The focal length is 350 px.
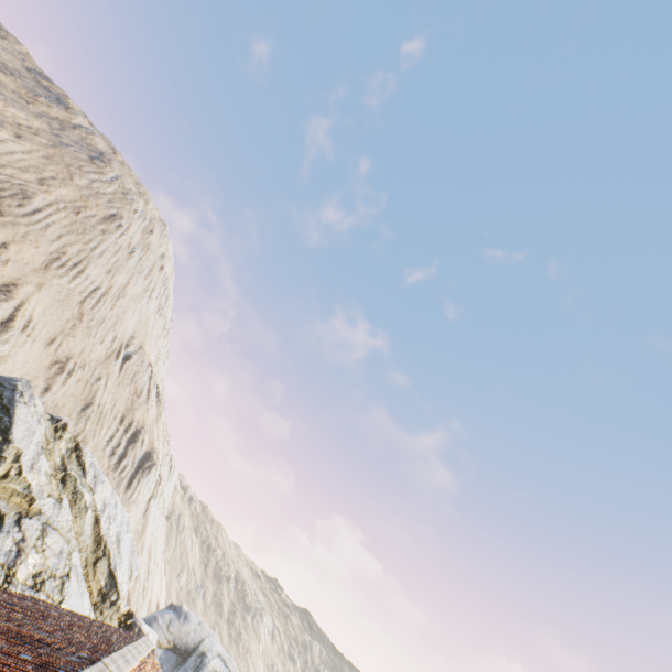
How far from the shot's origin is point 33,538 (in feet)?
42.0

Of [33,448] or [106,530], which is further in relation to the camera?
[106,530]

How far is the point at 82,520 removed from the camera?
1606cm

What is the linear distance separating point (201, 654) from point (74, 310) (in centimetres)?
3688

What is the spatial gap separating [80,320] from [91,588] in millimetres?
34719

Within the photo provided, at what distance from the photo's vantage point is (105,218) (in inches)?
2049

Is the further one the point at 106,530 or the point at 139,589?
the point at 139,589

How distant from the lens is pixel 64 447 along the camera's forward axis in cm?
1684

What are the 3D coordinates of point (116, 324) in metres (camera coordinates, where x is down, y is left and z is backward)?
(-1.70, 31.10, -49.41)

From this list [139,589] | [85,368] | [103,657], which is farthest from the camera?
[85,368]

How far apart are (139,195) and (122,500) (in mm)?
57481

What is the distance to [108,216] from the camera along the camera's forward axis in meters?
53.1

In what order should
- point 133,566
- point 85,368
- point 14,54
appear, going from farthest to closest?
point 14,54 → point 85,368 → point 133,566

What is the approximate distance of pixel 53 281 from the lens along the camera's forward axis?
38.2 meters

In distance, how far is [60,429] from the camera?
1682 cm

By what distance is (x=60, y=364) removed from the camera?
35618 millimetres

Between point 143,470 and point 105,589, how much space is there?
97.6ft

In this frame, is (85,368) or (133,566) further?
(85,368)

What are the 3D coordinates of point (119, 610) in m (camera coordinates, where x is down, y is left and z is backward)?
(12.63, 10.09, -16.46)

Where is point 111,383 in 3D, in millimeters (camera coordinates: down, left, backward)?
(5906, 28316, -44227)

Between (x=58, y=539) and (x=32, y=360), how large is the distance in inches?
1007

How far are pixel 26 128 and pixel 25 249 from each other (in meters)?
20.5

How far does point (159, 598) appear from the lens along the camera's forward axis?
44547mm
